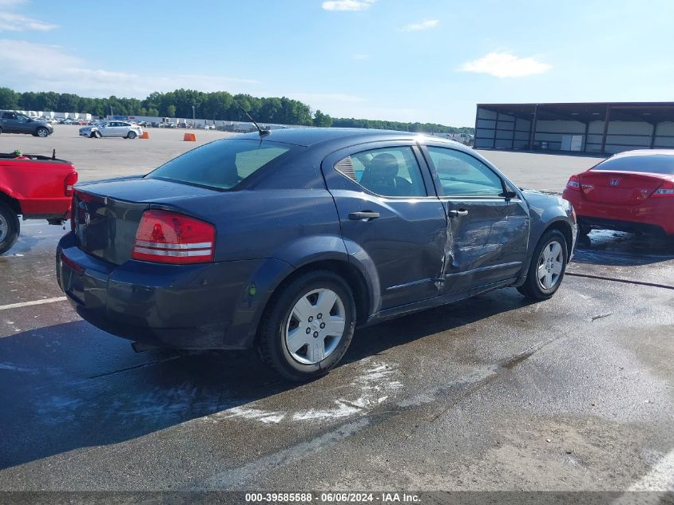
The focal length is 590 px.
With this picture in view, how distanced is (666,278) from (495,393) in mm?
4572

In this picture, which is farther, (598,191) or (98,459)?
(598,191)

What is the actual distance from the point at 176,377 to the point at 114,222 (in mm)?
1107

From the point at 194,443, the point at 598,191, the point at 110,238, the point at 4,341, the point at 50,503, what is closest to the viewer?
the point at 50,503

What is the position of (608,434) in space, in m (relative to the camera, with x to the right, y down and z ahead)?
(1.54, 1.04, 3.37)

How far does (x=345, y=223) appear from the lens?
12.9 ft

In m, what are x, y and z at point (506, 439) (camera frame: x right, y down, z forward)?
(0.94, 1.04, 3.27)

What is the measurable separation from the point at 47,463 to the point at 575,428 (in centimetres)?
285

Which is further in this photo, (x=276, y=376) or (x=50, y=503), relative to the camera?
(x=276, y=376)

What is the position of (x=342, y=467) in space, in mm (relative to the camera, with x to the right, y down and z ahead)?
(26, 1066, 2934)

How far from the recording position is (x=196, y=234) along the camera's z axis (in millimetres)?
3333

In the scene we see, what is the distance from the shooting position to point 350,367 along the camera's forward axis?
13.9ft

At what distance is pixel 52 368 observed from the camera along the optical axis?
158 inches

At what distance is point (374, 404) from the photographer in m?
3.64

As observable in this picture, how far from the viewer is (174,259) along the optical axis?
3339 millimetres

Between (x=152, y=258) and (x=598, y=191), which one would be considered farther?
(x=598, y=191)

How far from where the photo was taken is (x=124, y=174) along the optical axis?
15.4 metres

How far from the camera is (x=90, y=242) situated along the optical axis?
152 inches

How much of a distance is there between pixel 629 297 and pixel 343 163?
390 cm

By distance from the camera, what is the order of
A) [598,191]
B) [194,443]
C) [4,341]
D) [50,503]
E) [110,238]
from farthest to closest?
[598,191], [4,341], [110,238], [194,443], [50,503]

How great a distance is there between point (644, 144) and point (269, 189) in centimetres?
6482

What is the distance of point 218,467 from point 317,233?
1.53m

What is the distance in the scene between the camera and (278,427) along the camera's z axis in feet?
10.9
